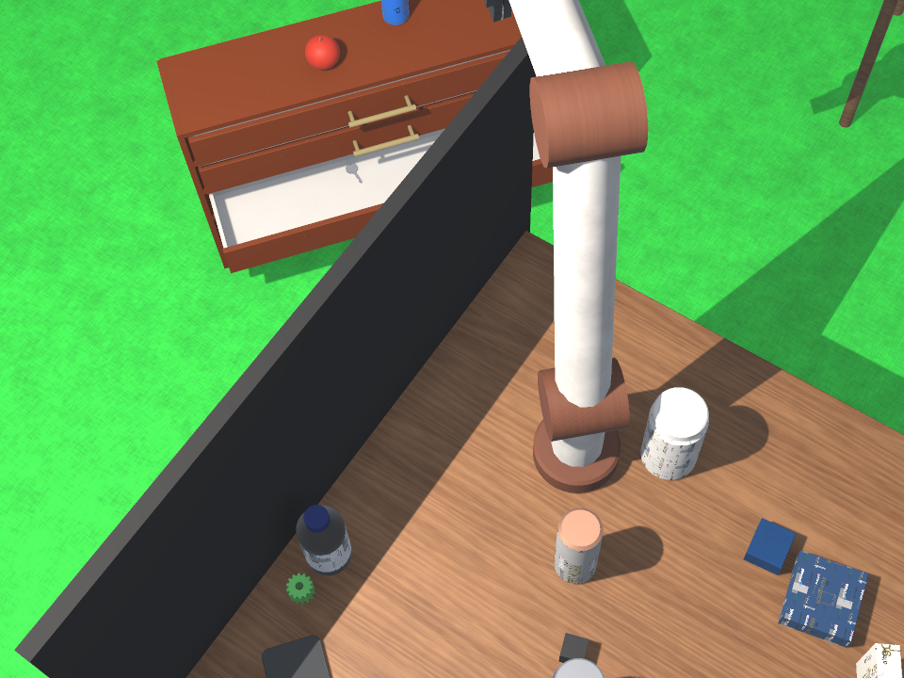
Say the depth of the gear at 302,592. Give it in metres. Number only. -> 1.6
Need the closer of the box at 823,599 and pixel 676,305 to the camera. -> box at 823,599
What is the true 3D distance from the box at 823,599 to the block at 769,546, in metres? Number only. -> 0.1
Work out how far the can at 577,545 is from the gear at 302,592. Give it in metres. Number only. -> 0.4
The block at 769,546 or pixel 578,101: which one is farther away from the camera? -> block at 769,546
